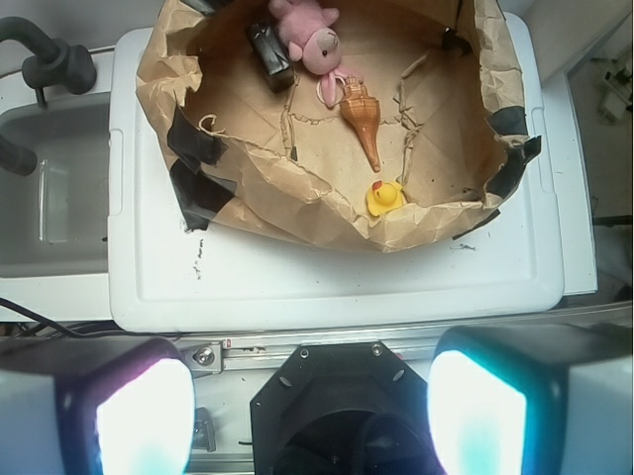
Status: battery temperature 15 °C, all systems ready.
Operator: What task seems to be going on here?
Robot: Picking items from a bag
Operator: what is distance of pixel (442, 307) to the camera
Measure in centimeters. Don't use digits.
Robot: Twenty-nine centimetres.
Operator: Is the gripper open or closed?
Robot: The gripper is open.
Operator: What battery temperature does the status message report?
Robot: 15 °C
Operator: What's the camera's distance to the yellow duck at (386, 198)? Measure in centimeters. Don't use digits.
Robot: Twenty-nine centimetres.
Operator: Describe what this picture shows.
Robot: A gripper's two glowing fingers are in front of a white surface holding an open brown paper bag with a few small items in it, next to a gray sink.
